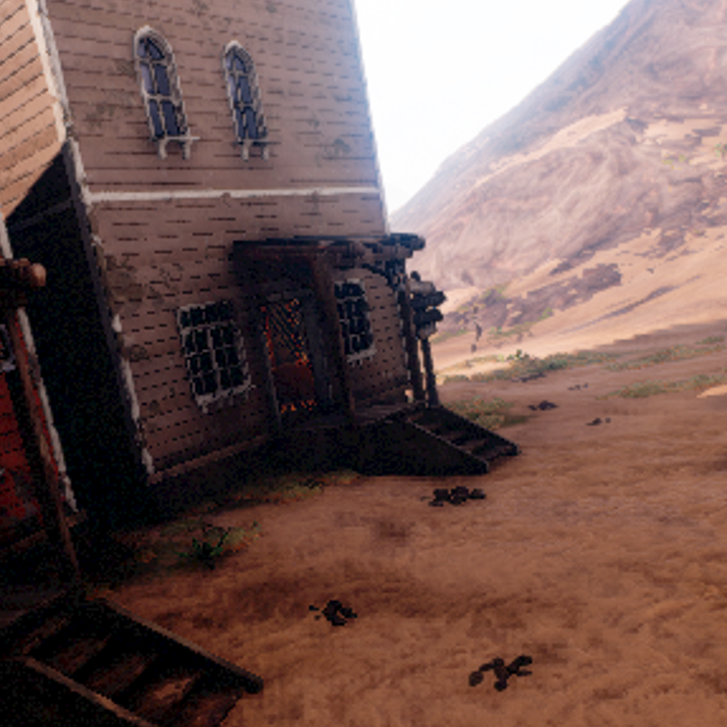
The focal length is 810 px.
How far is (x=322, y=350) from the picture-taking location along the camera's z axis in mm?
15680

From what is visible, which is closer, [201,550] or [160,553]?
[201,550]

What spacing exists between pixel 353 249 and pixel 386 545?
16.9 ft

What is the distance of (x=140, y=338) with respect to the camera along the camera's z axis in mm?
12039

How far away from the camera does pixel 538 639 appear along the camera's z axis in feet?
20.6

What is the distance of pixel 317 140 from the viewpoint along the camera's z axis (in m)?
16.5

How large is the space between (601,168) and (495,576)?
5091 centimetres

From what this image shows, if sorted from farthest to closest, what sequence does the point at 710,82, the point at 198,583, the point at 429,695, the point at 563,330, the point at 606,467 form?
the point at 710,82, the point at 563,330, the point at 606,467, the point at 198,583, the point at 429,695

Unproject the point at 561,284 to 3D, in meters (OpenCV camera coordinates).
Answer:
(10.00, -3.59, 47.54)

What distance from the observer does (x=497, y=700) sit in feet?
17.6

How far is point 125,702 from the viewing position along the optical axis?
5951mm

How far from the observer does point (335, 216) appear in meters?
16.8

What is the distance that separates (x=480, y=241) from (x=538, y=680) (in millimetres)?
54352

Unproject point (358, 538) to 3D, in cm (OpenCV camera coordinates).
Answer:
(-7, 209, 956)

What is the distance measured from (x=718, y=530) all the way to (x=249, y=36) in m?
11.2

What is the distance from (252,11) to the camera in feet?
50.2

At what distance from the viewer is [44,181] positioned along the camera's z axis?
11.9 meters

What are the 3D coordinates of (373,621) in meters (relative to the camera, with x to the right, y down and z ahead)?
(0.10, 2.32, 7.11)

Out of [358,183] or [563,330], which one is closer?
[358,183]

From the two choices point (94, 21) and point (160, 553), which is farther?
point (94, 21)

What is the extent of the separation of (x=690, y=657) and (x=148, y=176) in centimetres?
1009

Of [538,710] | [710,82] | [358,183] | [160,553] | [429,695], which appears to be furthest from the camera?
[710,82]

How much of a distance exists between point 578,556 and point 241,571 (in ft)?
11.3
